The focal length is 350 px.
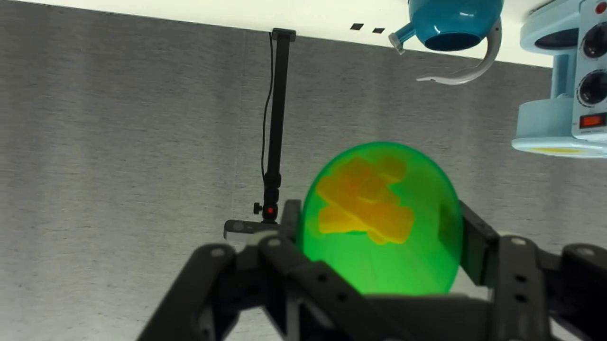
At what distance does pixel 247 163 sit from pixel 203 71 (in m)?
0.333

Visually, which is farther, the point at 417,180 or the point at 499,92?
the point at 499,92

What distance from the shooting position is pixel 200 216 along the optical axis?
1.108 metres

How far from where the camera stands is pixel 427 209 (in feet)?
0.512

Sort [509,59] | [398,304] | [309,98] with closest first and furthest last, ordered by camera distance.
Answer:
[398,304], [509,59], [309,98]

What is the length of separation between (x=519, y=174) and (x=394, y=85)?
49.5 cm

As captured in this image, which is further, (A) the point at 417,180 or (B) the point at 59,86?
(B) the point at 59,86

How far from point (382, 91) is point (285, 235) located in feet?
3.446

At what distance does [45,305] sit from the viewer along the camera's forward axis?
1107 millimetres

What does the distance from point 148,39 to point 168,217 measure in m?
0.581

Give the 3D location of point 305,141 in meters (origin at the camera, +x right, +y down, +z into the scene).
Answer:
(0.003, -0.093, 1.101)

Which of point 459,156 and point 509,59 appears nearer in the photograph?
point 509,59

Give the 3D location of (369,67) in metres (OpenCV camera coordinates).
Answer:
(0.206, -0.330, 1.105)

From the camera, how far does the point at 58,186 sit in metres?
1.113

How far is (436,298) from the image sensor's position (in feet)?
0.312

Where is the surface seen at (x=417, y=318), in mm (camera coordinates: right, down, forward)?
(28, 37, 87)

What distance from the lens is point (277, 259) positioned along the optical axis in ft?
0.360

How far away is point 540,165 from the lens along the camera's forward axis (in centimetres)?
112.6

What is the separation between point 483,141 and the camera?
1116mm

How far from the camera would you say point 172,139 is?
1.119 meters

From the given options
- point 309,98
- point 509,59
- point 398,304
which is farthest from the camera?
point 309,98

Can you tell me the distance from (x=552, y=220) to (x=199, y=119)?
3.881 ft

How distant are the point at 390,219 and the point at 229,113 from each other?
40.61 inches
